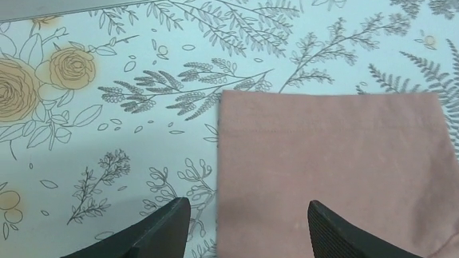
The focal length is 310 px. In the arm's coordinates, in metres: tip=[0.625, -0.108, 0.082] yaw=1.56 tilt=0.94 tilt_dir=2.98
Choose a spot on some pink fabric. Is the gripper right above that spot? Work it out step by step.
Pink fabric: at (373, 156)
Going straight down, the gripper lands at: (228, 199)
Offset right in the image ≈ 0.106 m
Offset up in the image ≈ 0.031 m
Image right, in the arm's axes = (cos(yaw), sin(yaw)) = (cos(1.56), sin(1.56)) = (0.011, 1.000)
Image up, in the arm's axes = (-sin(yaw), cos(yaw)) = (-1.000, 0.011)
Move = offset right × image right + offset up × image up = 0.106 × (0.011, 1.000) + 0.031 × (-1.000, 0.011) = (-0.030, 0.106) m
Target = tip + move = (0.625, -0.108) + (-0.030, 0.106) = (0.595, -0.002) m
Length of the move = √((-0.030)² + 0.106²) = 0.110 m
Lined up (within 0.02 m)? 0.110 ≥ 0.02, so no
